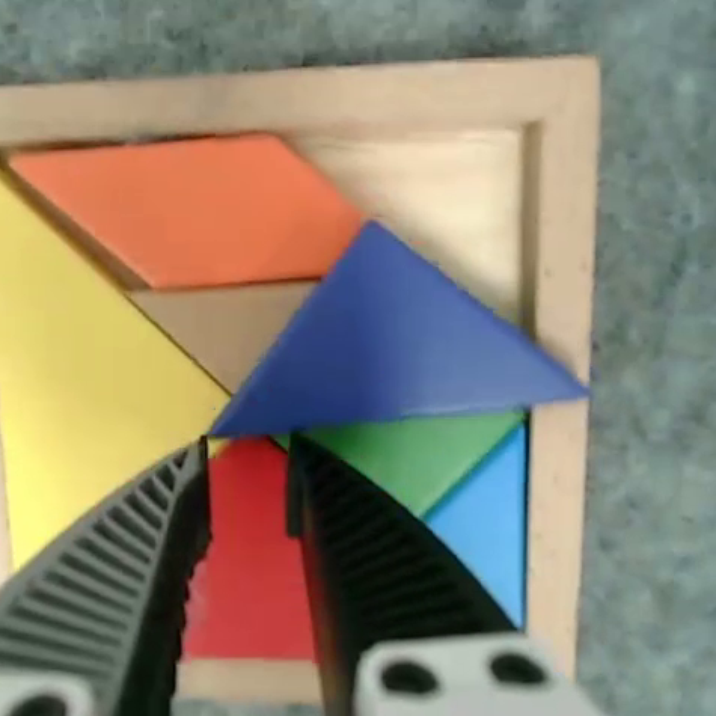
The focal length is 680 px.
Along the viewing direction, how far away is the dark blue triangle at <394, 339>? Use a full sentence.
The scene depth at the dark blue triangle at <394, 339> is 12.0 centimeters.
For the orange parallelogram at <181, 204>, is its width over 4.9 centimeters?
Nope
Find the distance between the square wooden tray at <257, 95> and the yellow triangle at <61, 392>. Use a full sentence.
The direct distance between the square wooden tray at <257, 95> and the yellow triangle at <61, 392> works out to 6.5 centimeters.
